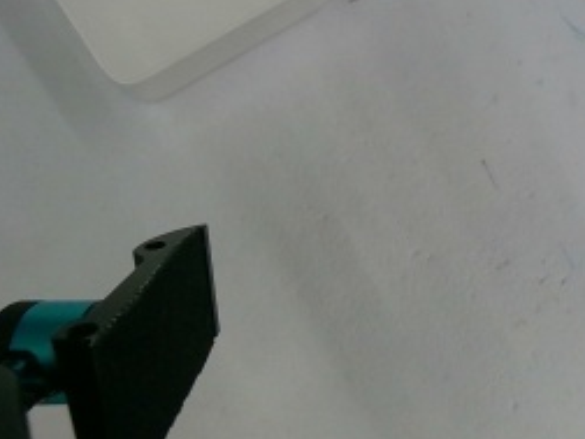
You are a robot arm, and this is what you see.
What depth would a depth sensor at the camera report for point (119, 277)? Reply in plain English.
About 202mm from the camera.
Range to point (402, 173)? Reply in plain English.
I'd say 203mm.
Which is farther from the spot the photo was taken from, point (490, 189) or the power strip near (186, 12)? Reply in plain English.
My answer is point (490, 189).
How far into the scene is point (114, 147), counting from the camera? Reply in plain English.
I'd estimate 199mm.
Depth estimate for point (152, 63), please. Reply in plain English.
It's roughly 169mm from the lens.
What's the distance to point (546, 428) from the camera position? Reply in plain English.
That's 211mm.
